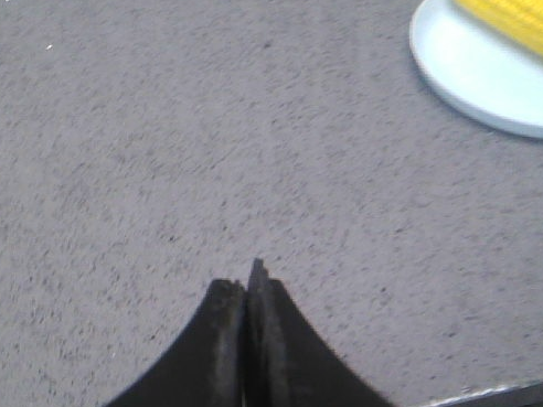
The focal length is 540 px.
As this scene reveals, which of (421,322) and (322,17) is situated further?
(322,17)

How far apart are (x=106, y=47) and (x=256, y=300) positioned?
1.295 feet

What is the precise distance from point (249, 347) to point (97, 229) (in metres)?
0.253

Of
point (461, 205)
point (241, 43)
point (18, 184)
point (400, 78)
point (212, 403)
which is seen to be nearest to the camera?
point (212, 403)

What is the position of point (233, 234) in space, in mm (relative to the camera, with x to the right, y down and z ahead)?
(-23, 19, 327)

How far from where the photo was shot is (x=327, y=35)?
439mm

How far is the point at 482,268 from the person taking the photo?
0.993 feet

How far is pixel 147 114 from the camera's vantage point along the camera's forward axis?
0.398 meters

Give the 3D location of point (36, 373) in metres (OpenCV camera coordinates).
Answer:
(-0.123, 0.089, 0.282)

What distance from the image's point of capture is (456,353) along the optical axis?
0.902 feet

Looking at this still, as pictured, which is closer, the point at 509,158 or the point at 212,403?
the point at 212,403

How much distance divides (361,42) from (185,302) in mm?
254

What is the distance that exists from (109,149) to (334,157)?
0.158m

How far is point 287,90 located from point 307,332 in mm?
325

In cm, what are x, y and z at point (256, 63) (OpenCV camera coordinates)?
(-1.2, -11.1, 42.5)

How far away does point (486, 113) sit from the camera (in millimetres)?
352

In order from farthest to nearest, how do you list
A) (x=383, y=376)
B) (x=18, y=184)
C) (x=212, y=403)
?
1. (x=18, y=184)
2. (x=383, y=376)
3. (x=212, y=403)

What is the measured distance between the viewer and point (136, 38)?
1.499ft

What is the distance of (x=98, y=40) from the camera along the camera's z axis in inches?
18.12

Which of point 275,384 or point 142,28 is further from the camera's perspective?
point 142,28

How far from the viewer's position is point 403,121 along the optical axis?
375 mm

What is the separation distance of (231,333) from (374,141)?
0.289 metres

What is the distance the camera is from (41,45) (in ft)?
1.513
